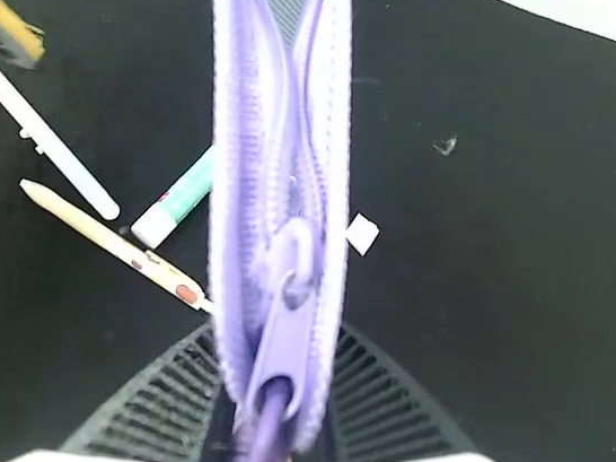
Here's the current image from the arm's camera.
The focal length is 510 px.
distance from camera to the small white scrap at (362, 234)?
A) 37.1cm B) 21.5cm C) 64.0cm
A
Which is closer: the point at (579, 452), the point at (539, 192)?
A) the point at (579, 452) B) the point at (539, 192)
A
What's the z-distance of the point at (545, 233) from the camera?
A) 82.2cm B) 41.3cm C) 163.8cm
B
Could you estimate how far the point at (151, 72) is from the camera?
A) 53.2cm B) 17.2cm C) 25.1cm D) 36.5cm
D
Need depth of the white pen at (44, 138) from the camera.
A) 114.2cm B) 33.2cm C) 61.5cm D) 212.0cm
B
The point at (50, 198) — depth?
A) 153.5cm B) 32.1cm C) 70.2cm
B
How distant is the small white scrap at (362, 234) from the white pen at (44, 138)?
A) 34.4cm B) 22.2cm
B
Let me check the distance from the point at (151, 72) to the point at (430, 229).
A) 44.8cm B) 23.3cm
B
